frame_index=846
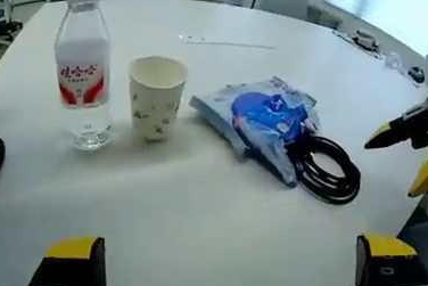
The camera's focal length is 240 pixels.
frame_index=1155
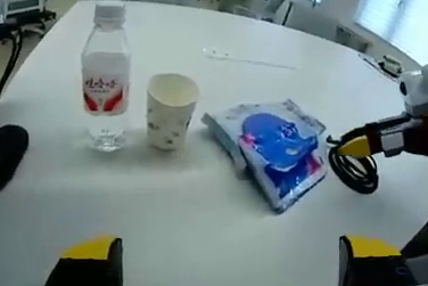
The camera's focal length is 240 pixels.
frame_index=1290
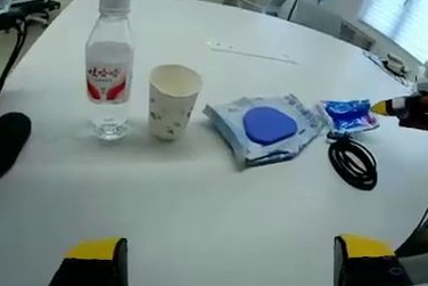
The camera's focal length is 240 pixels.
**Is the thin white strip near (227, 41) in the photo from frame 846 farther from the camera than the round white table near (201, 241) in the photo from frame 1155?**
yes

